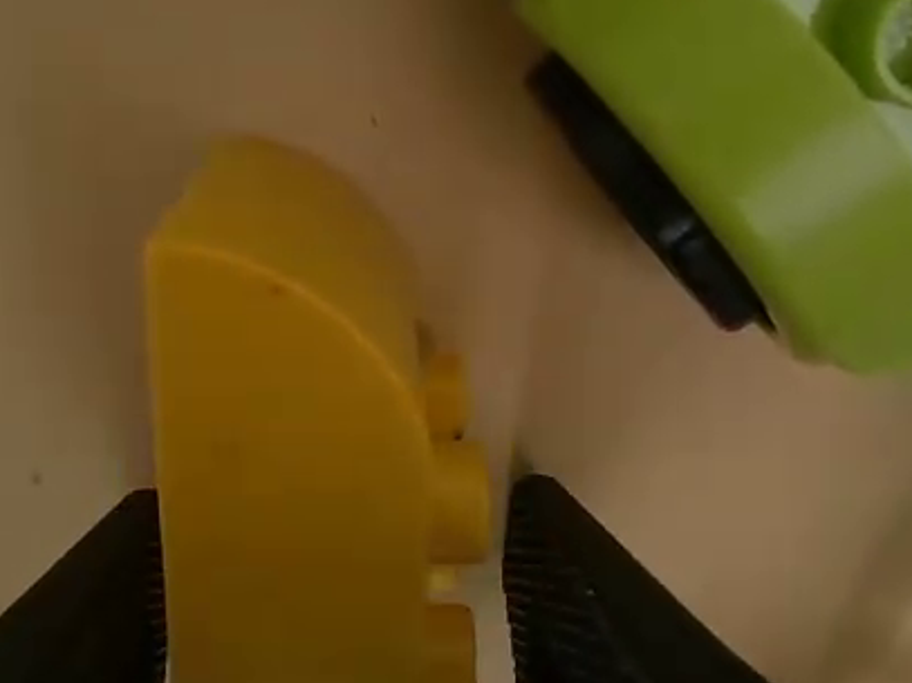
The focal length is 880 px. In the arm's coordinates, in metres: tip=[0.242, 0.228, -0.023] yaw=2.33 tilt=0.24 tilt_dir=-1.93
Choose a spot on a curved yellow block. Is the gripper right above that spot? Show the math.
Curved yellow block: at (310, 500)
Where the gripper would land: (341, 533)
Offset right in the image ≈ 0.000 m
Offset up in the image ≈ 0.022 m
Image right, in the arm's axes = (cos(yaw), sin(yaw)) = (cos(2.33), sin(2.33)) = (-0.688, 0.725)
Image up, in the arm's axes = (-sin(yaw), cos(yaw)) = (-0.725, -0.688)
Move = offset right * image right + offset up * image up = 0.000 * (-0.688, 0.725) + 0.022 * (-0.725, -0.688) = (-0.016, -0.015) m
New position = tip + move = (0.242, 0.228) + (-0.016, -0.015) = (0.226, 0.213) m
Length of the move = sqrt((-0.016)^2 + (-0.015)^2) = 0.022 m
Lined up (within 0.02 m)? 0.022 >= 0.02, so no
